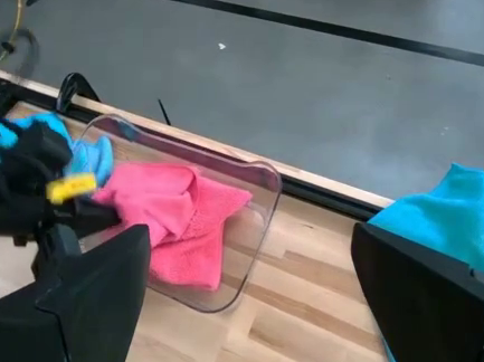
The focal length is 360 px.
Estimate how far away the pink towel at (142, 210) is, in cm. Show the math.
Real span ≈ 17.2 cm
Edge pixels: (95, 193), (222, 240)
Span in pixels = √((222 − 95)² + (240 − 193)²) = 135 px
Distance from the camera = focal length × real span / span in pixels = 360 × 17.2 / 135 = 45.9 cm
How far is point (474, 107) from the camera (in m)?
1.511
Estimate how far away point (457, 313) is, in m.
0.065
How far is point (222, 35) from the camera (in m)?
1.910
